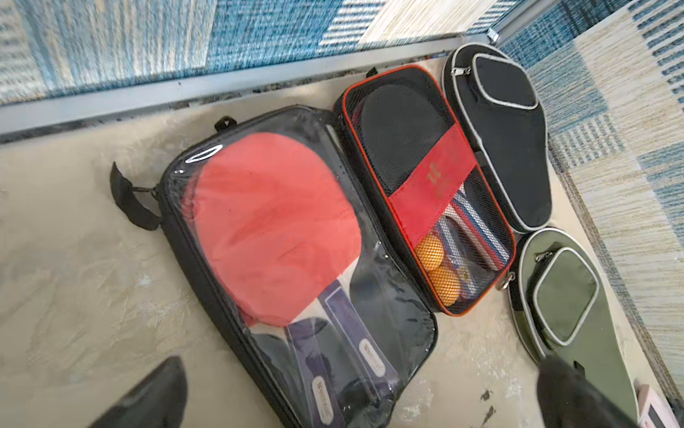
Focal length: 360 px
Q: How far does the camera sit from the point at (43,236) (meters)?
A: 0.273 meters
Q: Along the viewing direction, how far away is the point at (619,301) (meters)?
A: 0.651 meters
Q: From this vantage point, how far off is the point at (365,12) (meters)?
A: 0.392 meters
